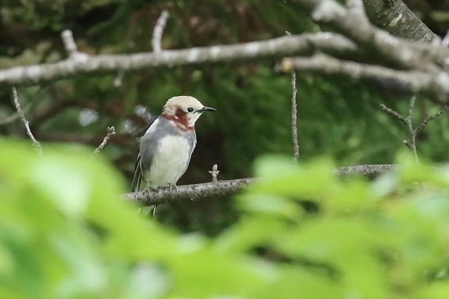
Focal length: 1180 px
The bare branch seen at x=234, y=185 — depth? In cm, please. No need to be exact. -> 150 centimetres
